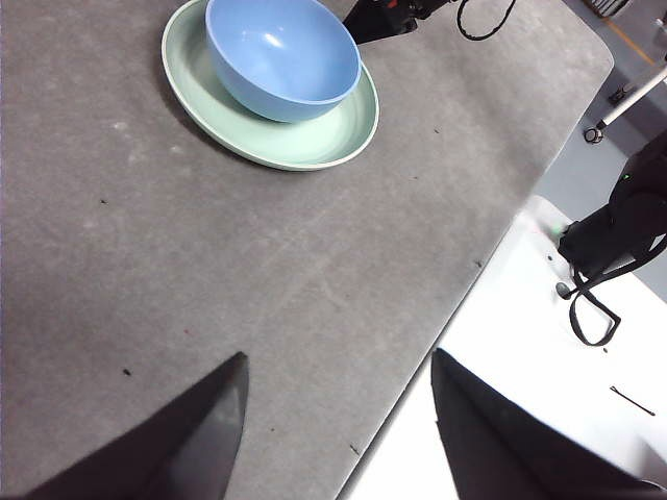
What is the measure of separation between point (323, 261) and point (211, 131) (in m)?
0.14

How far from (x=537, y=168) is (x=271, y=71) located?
338mm

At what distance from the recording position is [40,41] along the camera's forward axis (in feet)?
1.21

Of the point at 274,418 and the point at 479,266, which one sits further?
the point at 479,266

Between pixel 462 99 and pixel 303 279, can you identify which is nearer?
pixel 303 279

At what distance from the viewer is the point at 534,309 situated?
0.47m

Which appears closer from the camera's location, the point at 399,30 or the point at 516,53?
the point at 399,30

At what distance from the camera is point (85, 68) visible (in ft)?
1.23

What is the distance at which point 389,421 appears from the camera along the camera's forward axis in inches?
13.84

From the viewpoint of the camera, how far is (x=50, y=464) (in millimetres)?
257

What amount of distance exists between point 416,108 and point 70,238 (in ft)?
1.23

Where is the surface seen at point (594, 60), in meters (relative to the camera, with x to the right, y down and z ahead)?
(0.420, -0.315, 0.789)

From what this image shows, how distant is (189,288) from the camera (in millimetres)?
332

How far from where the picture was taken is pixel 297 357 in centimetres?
34.3

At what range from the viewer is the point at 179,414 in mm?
89

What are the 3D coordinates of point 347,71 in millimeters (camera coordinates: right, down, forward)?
(6, -166, 437)

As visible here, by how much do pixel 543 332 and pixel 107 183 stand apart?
400 mm

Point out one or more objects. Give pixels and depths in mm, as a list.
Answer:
- bowl (281, 52): 463 mm
